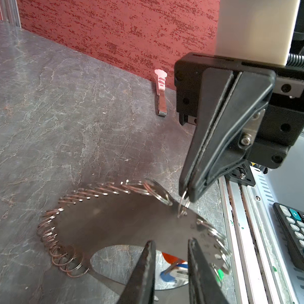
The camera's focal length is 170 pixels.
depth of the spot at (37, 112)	0.342 m
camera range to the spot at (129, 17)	0.568 m
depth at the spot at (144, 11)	0.547 m
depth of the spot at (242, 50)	0.114 m
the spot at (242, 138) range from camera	0.118 m
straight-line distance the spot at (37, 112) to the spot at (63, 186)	0.169 m
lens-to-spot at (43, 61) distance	0.482 m
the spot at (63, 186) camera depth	0.252 m
